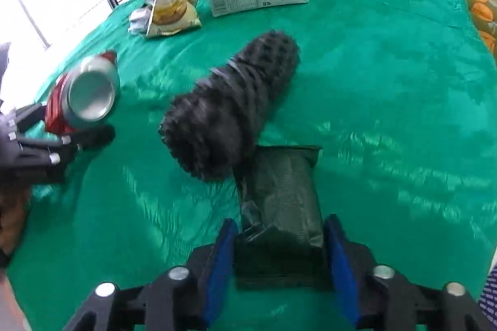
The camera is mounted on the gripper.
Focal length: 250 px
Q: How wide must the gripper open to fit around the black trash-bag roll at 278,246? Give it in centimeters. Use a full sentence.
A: The width of the black trash-bag roll at 278,246 is 3.5 centimeters.
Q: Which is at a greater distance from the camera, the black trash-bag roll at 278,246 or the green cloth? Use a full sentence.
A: Of the black trash-bag roll at 278,246 and the green cloth, the more distant from the viewpoint is the green cloth.
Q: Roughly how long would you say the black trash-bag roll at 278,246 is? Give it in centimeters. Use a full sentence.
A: The estimated length of the black trash-bag roll at 278,246 is 7.0 centimeters.
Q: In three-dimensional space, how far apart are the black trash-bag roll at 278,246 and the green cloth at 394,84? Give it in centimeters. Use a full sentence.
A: Between the black trash-bag roll at 278,246 and the green cloth at 394,84, the distance is 15.0 centimeters.
